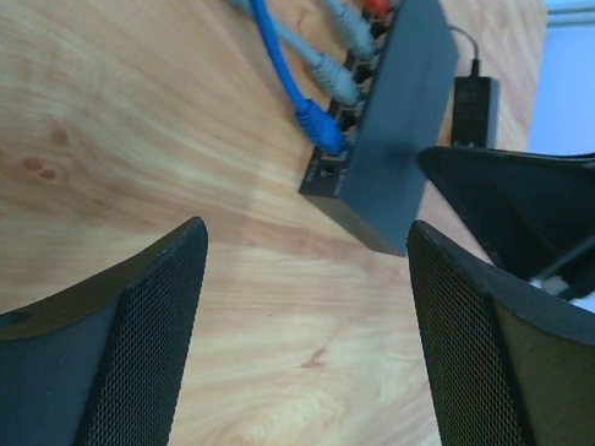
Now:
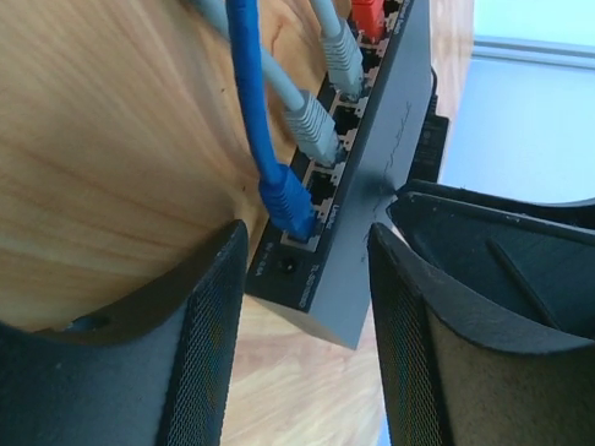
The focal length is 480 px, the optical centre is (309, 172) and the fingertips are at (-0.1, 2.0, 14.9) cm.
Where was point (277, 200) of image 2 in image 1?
[305, 121]
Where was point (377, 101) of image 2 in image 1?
[386, 59]
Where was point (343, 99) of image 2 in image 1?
[361, 60]
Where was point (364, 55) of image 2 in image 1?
[372, 26]
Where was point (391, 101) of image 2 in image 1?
[402, 57]
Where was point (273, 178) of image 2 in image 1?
[301, 107]
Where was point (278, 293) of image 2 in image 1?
[321, 190]
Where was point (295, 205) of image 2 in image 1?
[321, 126]
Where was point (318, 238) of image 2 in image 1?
[347, 152]
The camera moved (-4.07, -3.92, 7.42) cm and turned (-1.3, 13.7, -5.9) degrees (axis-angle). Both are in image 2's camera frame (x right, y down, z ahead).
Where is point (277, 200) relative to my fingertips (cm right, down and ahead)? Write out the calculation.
In image 1: (305, 121)
Lens distortion: small
Without the rotation = (305, 121) rotated by (1.3, -13.7, 5.9) degrees = (194, 102)
Parallax in y = 102 - 200 = -98 px
Pixels from centre = 102 - 172 = -70 px
Depth = (focal length × move down - pixels from centre × move ahead) / parallax = (480 × (-3.92) - (-70) × 7.42) / (-98) = (-1881.6 - (-519.4)) / (-98) = -1362.2 / (-98) = 13.9 cm
Right of the camera = (x - centre x) × depth / focal length = (277 - 309) × 13.9 / 480 = -0.9 cm
Down from the camera = (y - centre y) × depth / focal length = (200 - 172) × 13.9 / 480 = 0.8 cm
Offset = (right, down, depth) - fingertips = (-0.9, 0.8, 13.9) - (-0.1, 2.0, 14.9) = (-0.8, -1.2, -1.0) cm
Between the fingers? maybe
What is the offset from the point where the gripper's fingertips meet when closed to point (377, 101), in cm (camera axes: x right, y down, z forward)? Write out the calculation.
In image 1: (386, 59)
Lens distortion: small
Without the rotation = (386, 59) rotated by (1.3, -13.7, 5.9) degrees = (282, 51)
Parallax in x = 282 - 377 = -95 px
Pixels from centre = 282 - 309 = -27 px
Depth = (focal length × move right - pixels from centre × move ahead) / parallax = (480 × (-4.07) - (-27) × 7.42) / (-95) = (-1953.6 - (-200.34)) / (-95) = -1753.26 / (-95) = 18.5 cm
Right of the camera = (x - centre x) × depth / focal length = (377 - 309) × 18.5 / 480 = 2.6 cm
Down from the camera = (y - centre y) × depth / focal length = (101 - 172) × 18.5 / 480 = -2.7 cm
Offset = (right, down, depth) - fingertips = (2.6, -2.7, 18.5) - (-0.1, 2.0, 14.9) = (2.7, -4.7, 3.6) cm
Between the fingers? no
